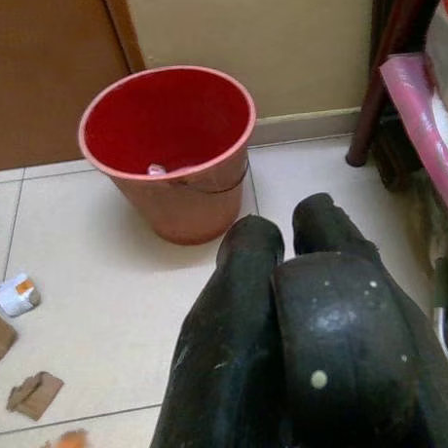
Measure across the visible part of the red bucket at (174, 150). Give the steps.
True span ≈ 27.9 cm
Endpoints: (126, 197), (242, 86)
Apparent span = √((242 − 126)² + (197 − 86)²) = 161 px
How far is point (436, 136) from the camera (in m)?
0.563
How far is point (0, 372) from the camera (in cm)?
70.2
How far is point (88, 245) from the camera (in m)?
0.838
